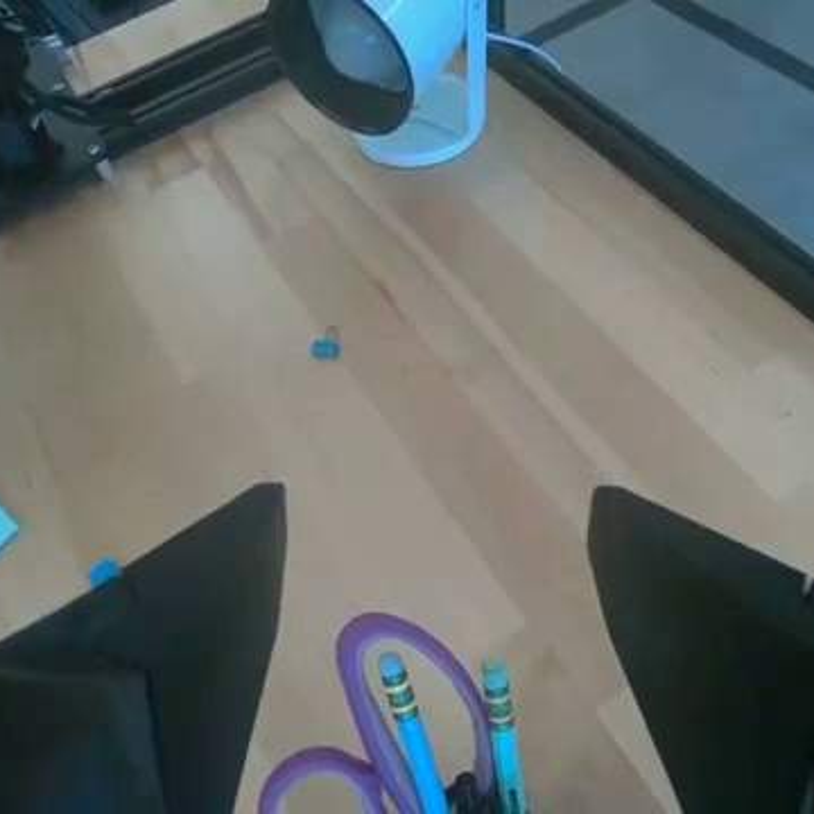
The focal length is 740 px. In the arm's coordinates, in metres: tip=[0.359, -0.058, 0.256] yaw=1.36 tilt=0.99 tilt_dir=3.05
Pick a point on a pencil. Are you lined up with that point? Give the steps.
Pencil: at (392, 668)
Going straight down, the gripper lands at: (492, 725)
Error right in the image ≈ -0.027 m
Error up in the image ≈ 0.012 m
Image right, in the arm's axes = (cos(yaw), sin(yaw)) = (cos(1.36), sin(1.36)) = (0.209, 0.978)
Image up, in the arm's axes = (-sin(yaw), cos(yaw)) = (-0.978, 0.209)
Move = error right * image right + error up * image up = -0.027 * (0.209, 0.978) + 0.012 * (-0.978, 0.209) = (-0.017, -0.024) m
New position = tip + move = (0.359, -0.058) + (-0.017, -0.024) = (0.342, -0.082) m
Length of the move = sqrt((-0.017)^2 + (-0.024)^2) = 0.029 m
Lined up (within 0.02 m)? 0.029 >= 0.02, so no
